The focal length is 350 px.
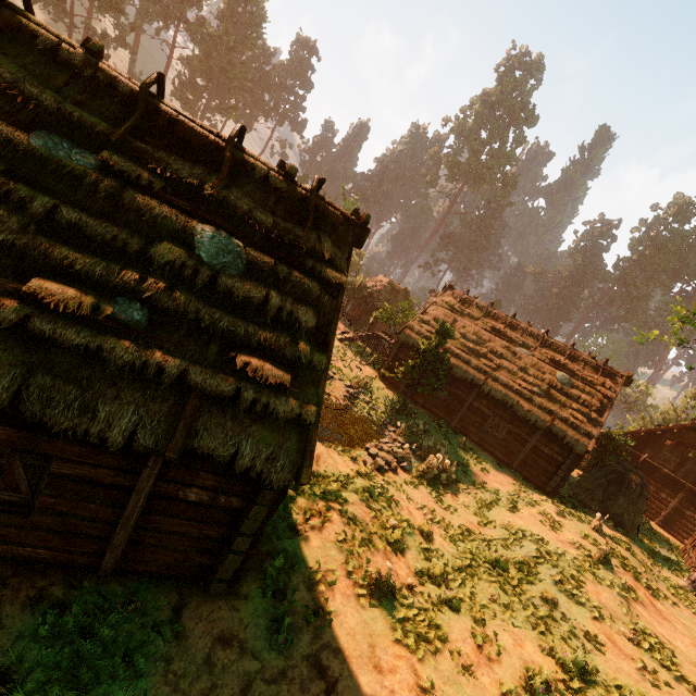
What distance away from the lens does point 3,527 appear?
18.0 feet

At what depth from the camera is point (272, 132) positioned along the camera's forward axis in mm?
66000

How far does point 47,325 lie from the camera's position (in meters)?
4.70

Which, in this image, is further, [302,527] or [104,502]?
[302,527]

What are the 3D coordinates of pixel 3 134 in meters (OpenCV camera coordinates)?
(-5.18, -3.22, 5.24)

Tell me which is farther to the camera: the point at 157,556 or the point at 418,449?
the point at 418,449

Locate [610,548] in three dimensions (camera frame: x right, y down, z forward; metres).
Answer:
(10.42, 7.96, 13.80)

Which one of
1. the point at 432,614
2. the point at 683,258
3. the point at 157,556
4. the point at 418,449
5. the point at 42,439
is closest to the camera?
the point at 42,439

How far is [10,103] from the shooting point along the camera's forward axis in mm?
5625

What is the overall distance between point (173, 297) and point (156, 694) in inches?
234

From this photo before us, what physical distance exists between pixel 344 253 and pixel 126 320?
4.83 metres

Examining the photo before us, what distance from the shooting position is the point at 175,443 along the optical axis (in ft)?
16.4

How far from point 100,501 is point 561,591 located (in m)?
12.3

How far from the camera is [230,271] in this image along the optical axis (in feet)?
20.9

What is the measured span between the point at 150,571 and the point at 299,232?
24.0ft

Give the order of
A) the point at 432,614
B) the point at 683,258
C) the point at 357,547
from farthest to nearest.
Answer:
the point at 683,258, the point at 357,547, the point at 432,614

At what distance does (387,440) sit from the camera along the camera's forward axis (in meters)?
17.1

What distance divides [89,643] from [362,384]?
17.6 metres

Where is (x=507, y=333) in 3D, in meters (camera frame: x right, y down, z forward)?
(10.55, -0.97, 23.05)

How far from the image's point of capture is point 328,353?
7.15 meters

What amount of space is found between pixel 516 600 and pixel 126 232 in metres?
12.9

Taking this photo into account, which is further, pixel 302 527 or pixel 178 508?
pixel 302 527

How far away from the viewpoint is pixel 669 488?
25.6m
